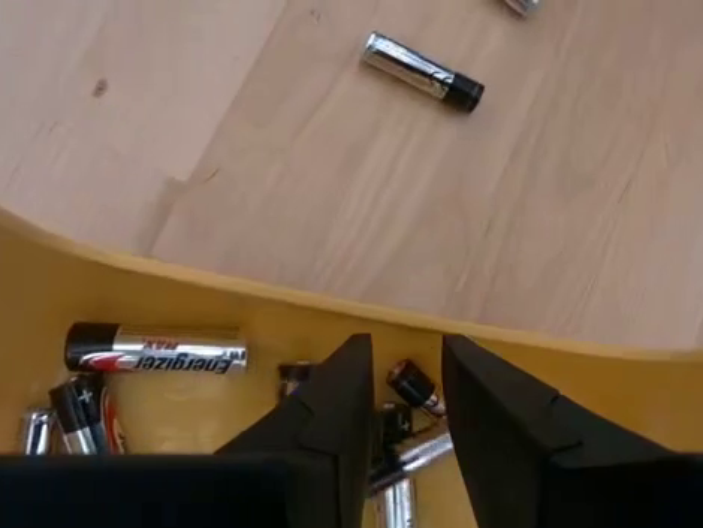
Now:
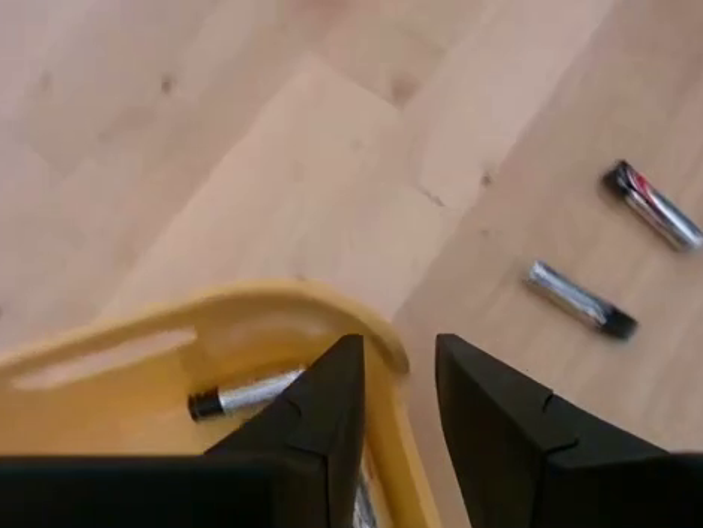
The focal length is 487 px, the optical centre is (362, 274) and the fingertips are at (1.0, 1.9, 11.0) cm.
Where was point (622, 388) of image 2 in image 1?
[476, 167]
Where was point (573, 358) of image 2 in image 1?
[424, 136]
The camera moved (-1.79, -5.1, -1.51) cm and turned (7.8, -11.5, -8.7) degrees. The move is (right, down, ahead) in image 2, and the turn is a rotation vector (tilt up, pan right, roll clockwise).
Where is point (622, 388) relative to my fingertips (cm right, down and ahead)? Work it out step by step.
Same point in image 1: (476, 167)
Lens distortion: small
With the camera's turn undone = (476, 167) rotated by (-7.8, 11.5, 8.7) degrees = (593, 257)
Parallax in y = 257 - 388 = -131 px
Pixels from centre = 257 - 274 = -17 px
Depth = (focal length · move down - pixels from centre · move ahead) / parallax = (487 · (-5.1) - (-17) · (-1.51)) / (-131) = (-2483.7 - 25.67) / (-131) = -2509.37 / (-131) = 19.2 cm
Right of the camera = (x - centre x) · depth / focal length = (622 - 362) · 19.2 / 487 = 10.3 cm
Down from the camera = (y - centre y) · depth / focal length = (388 - 274) · 19.2 / 487 = 4.5 cm
Offset = (right, down, depth) - fingertips = (10.3, 4.5, 19.2) - (1.0, 1.9, 11.0) = (9.3, 2.6, 8.2) cm
Would the fingertips close on that exact spot? no
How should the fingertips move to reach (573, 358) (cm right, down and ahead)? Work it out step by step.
Same point in image 1: (424, 136)
Lens distortion: small
With the camera's turn undone = (424, 136) rotated by (-7.8, 11.5, 8.7) degrees = (540, 219)
Parallax in y = 219 - 358 = -139 px
Pixels from centre = 219 - 274 = -55 px
Depth = (focal length · move down - pixels from centre · move ahead) / parallax = (487 · (-5.1) - (-55) · (-1.51)) / (-139) = (-2483.7 - 83.05) / (-139) = -2566.75 / (-139) = 18.5 cm
Right of the camera = (x - centre x) · depth / focal length = (573 - 362) · 18.5 / 487 = 8.0 cm
Down from the camera = (y - centre y) · depth / focal length = (358 - 274) · 18.5 / 487 = 3.2 cm
Offset = (right, down, depth) - fingertips = (8.0, 3.2, 18.5) - (1.0, 1.9, 11.0) = (7.0, 1.3, 7.5) cm
Would the fingertips close on that exact spot? no
